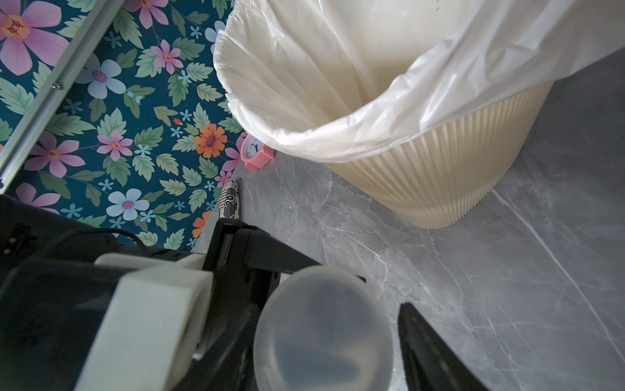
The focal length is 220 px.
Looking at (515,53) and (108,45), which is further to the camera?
(108,45)

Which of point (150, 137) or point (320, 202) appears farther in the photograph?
point (150, 137)

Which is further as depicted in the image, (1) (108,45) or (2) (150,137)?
(2) (150,137)

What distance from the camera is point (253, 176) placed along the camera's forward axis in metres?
0.641

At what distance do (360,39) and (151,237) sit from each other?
0.762 meters

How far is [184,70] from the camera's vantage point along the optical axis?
0.599 m

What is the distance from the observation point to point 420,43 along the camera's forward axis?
275mm

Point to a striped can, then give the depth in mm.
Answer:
[230,204], 598 mm

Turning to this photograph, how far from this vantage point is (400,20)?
0.883ft

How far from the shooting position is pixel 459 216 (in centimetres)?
30.9

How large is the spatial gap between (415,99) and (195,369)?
0.107m

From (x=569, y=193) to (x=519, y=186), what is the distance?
48mm

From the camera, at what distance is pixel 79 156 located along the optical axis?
51.5 cm

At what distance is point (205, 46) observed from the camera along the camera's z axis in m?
0.614

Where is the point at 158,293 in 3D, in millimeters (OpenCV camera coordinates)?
(-51, 30, 67)

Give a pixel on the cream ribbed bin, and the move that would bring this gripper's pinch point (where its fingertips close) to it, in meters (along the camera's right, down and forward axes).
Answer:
(440, 176), offset (0.089, -0.060, 0.073)

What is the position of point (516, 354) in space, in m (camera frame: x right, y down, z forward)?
(0.222, 0.176, 0.251)

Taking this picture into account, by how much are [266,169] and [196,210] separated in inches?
12.55

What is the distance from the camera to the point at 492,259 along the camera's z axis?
0.290 m
